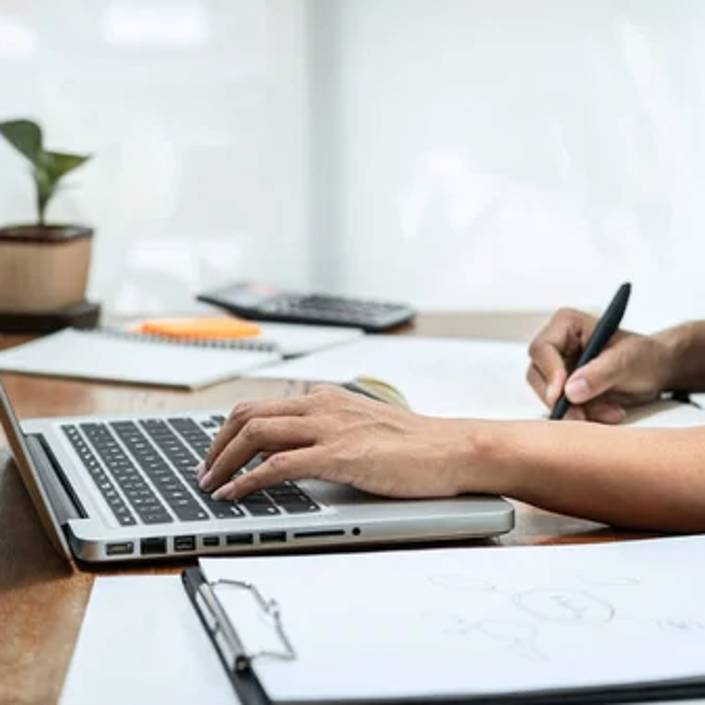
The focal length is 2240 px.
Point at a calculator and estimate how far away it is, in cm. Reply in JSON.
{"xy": [308, 308], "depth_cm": 183.6}
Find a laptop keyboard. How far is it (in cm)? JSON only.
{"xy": [168, 473], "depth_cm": 120.9}
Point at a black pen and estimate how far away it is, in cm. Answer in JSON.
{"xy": [597, 342], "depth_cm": 144.8}
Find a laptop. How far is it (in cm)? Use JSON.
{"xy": [157, 467], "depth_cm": 122.3}
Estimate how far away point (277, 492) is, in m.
1.173
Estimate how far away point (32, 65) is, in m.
2.087
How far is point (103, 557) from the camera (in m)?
1.103
